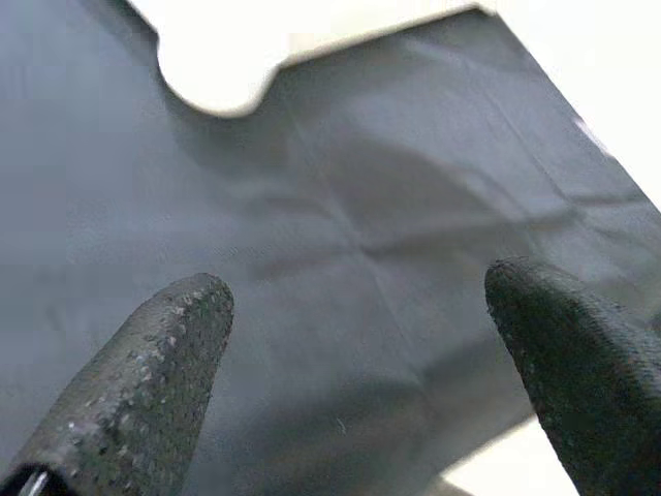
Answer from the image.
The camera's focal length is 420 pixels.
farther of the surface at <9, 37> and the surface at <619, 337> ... the surface at <9, 37>
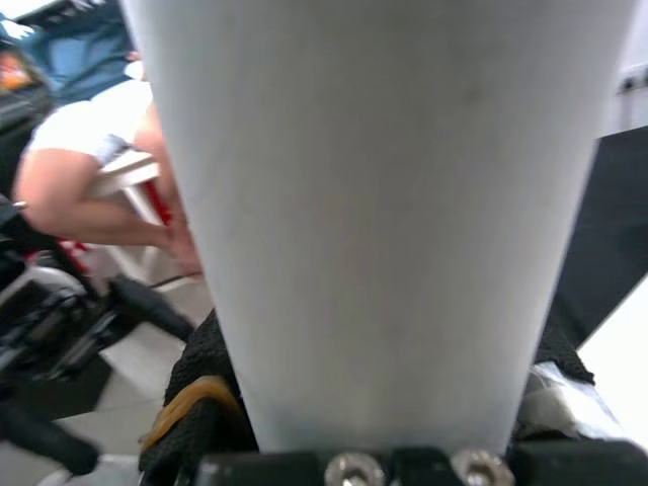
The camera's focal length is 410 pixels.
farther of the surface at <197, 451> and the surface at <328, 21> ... the surface at <197, 451>
